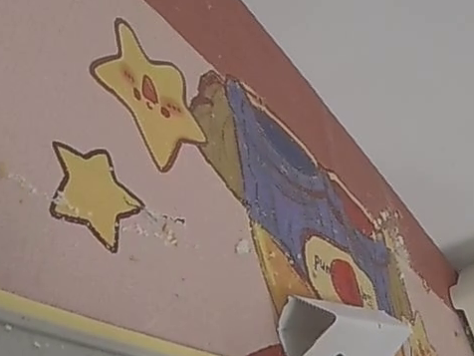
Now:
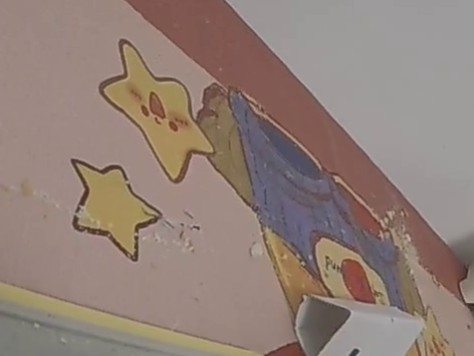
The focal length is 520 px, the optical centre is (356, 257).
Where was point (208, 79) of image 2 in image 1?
[205, 65]
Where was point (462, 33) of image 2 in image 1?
[470, 36]
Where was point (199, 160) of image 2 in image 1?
[190, 149]
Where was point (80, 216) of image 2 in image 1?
[57, 203]
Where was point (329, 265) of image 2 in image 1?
[317, 265]
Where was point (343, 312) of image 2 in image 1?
[328, 315]
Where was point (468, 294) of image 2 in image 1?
[457, 301]
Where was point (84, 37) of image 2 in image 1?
[77, 14]
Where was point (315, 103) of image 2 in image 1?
[315, 97]
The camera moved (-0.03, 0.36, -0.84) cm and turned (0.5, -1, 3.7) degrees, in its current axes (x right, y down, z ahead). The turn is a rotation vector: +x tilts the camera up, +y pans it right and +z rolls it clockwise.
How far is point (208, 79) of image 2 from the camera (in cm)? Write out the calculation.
In image 1: (205, 65)
Lens distortion: too large to triangulate
Depth ≈ 27.7 cm
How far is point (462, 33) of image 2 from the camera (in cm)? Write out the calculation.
In image 1: (470, 36)
Lens distortion: too large to triangulate
Depth ≈ 41.6 cm
